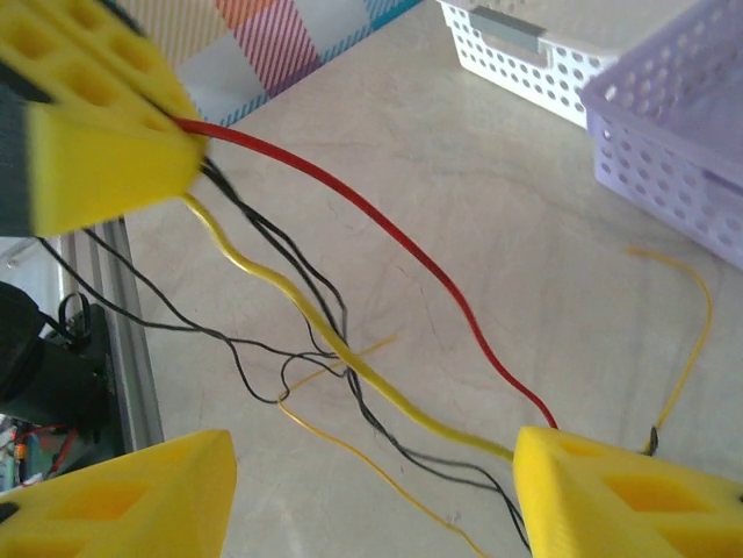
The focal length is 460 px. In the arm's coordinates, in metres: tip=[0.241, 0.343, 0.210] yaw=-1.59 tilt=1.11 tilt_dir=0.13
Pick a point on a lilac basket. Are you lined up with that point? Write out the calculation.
Lilac basket: pixel (664, 109)
Where the gripper would land if lowered straight down: (481, 552)
Error right in the picture ≈ 0.180 m
Error up in the picture ≈ 0.274 m
Picture right, in the arm's axes = (cos(yaw), sin(yaw)) = (cos(-1.59), sin(-1.59)) = (-0.019, -1.000)
Picture up, in the arm's axes = (-sin(yaw), cos(yaw)) = (1.000, -0.019)
Move = error right × picture right + error up × picture up = 0.180 × (-0.019, -1.000) + 0.274 × (1.000, -0.019) = (0.271, -0.185) m
New position = tip + move = (0.241, 0.343) + (0.271, -0.185) = (0.512, 0.158) m
Length of the move = √(0.271² + (-0.185)²) = 0.328 m
Lined up (within 0.02 m)? 0.328 ≥ 0.02, so no
